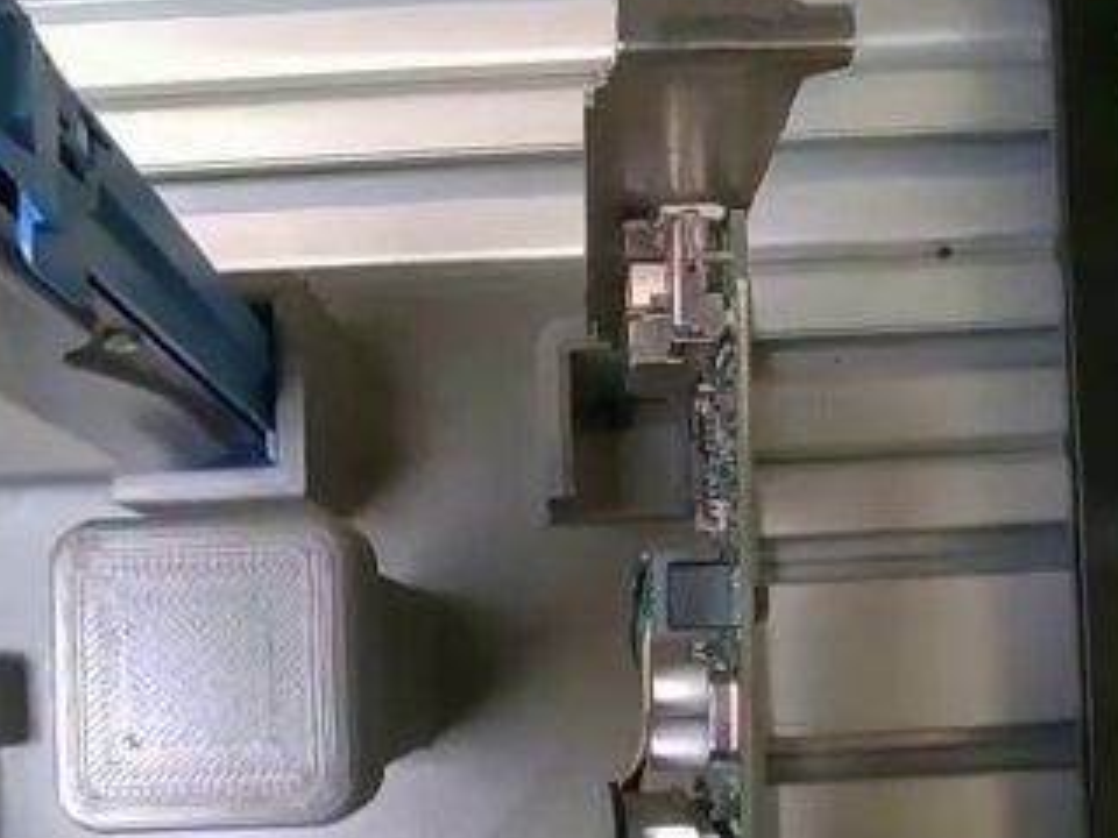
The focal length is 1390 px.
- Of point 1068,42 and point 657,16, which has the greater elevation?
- Point 657,16.
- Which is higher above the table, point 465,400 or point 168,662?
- Point 168,662.
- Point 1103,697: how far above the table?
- Roughly 0.7in.
